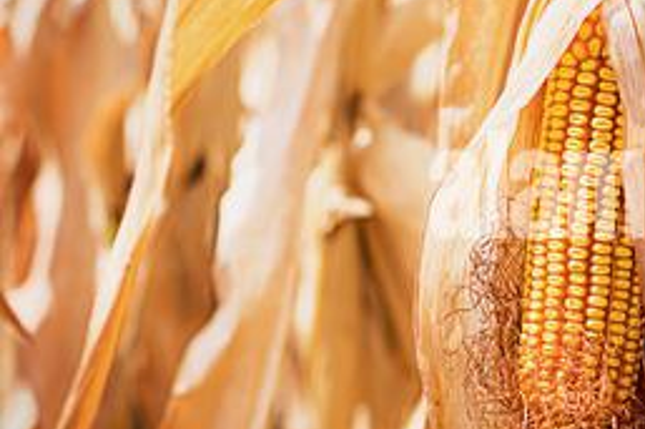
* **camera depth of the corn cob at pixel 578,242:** 106 cm
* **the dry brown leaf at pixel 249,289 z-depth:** 121 cm
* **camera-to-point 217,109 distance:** 121 cm
